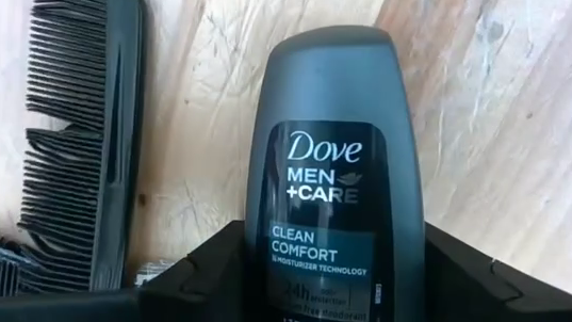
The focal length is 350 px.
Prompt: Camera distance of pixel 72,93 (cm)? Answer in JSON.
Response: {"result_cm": 9.2}

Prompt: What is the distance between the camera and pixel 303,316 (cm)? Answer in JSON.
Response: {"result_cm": 7.6}

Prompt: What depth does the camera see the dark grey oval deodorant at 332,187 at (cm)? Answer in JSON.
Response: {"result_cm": 7.6}

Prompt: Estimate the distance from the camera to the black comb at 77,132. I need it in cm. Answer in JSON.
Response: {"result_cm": 9.5}

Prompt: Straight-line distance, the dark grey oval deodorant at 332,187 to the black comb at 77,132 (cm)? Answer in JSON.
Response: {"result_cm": 7.1}

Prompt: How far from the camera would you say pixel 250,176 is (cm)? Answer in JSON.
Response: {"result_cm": 8.8}

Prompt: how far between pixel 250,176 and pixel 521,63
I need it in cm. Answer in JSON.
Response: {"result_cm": 7.7}

